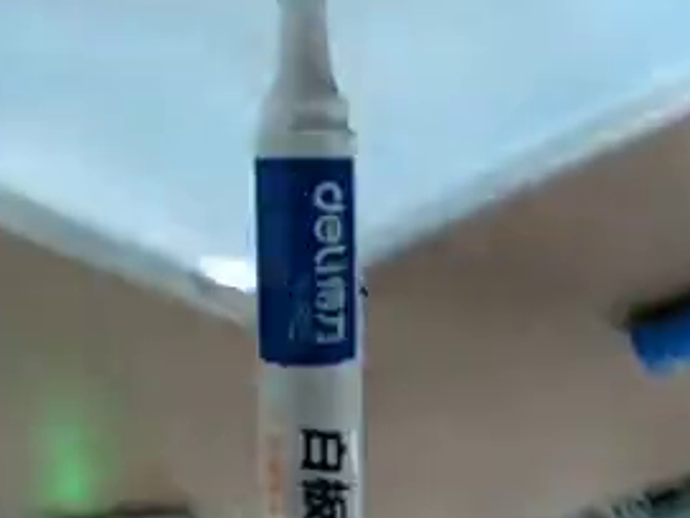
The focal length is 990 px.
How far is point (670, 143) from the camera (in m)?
0.476
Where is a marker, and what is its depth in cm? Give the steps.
Location: (308, 321)
Edges: (259, 403), (360, 401)
Size in the image = sqrt((360 - 259)**2 + (403 - 401)**2) = 101 px
Physical size ~ 1.4 cm
Distance from the camera = focal length * physical size / size in the image = 990 * 1.4 / 101 = 13.7 cm
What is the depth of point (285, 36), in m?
0.130
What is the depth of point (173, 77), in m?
0.338
